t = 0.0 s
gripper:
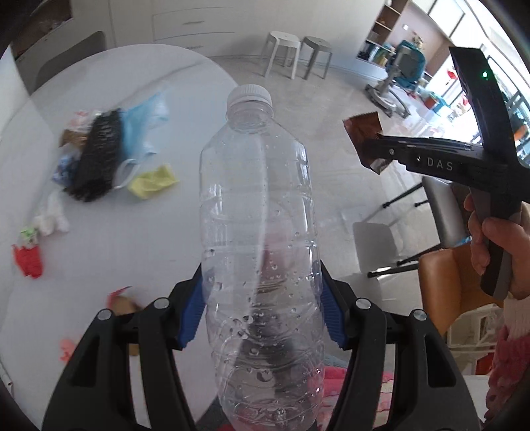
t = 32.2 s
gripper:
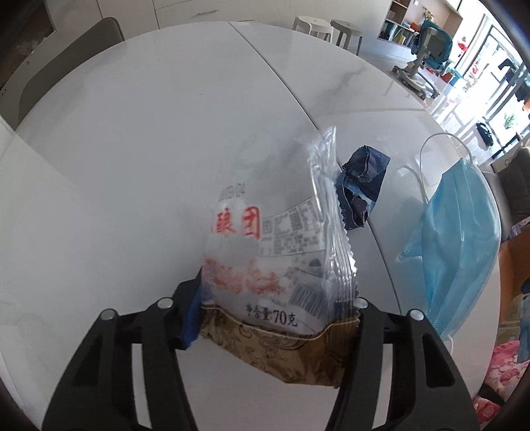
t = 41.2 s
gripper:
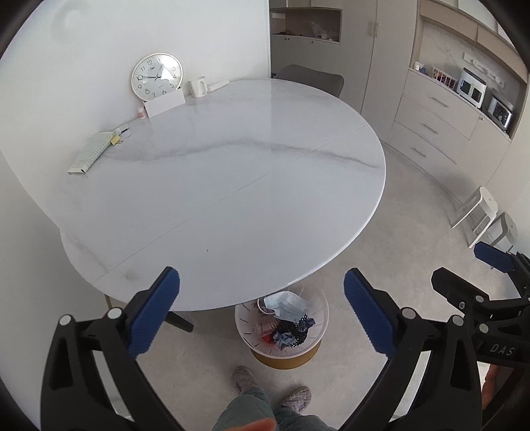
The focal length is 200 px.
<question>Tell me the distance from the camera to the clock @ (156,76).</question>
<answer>27.4 inches</answer>
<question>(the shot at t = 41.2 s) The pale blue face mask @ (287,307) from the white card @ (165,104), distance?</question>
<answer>38.0 inches</answer>
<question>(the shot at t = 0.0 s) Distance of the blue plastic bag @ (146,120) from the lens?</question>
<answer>8.8 inches</answer>
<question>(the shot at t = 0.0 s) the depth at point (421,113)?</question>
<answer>91.9 inches</answer>
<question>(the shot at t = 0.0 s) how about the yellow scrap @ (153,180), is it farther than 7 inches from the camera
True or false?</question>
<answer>true</answer>
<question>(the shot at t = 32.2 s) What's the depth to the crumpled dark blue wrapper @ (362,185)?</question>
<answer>4.8 inches</answer>
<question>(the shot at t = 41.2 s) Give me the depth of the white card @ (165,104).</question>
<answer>30.2 inches</answer>
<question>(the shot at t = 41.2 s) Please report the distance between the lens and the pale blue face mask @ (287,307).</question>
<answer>21.2 inches</answer>
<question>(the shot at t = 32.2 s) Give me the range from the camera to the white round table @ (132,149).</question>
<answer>6.0 inches</answer>
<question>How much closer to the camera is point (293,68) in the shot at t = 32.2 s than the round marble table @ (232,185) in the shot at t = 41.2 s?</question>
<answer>10.0 inches</answer>
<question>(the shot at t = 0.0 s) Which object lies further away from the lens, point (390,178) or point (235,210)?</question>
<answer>point (390,178)</answer>
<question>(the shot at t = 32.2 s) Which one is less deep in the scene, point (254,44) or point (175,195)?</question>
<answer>point (175,195)</answer>
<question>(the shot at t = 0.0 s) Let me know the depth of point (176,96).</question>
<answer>13.2 inches</answer>
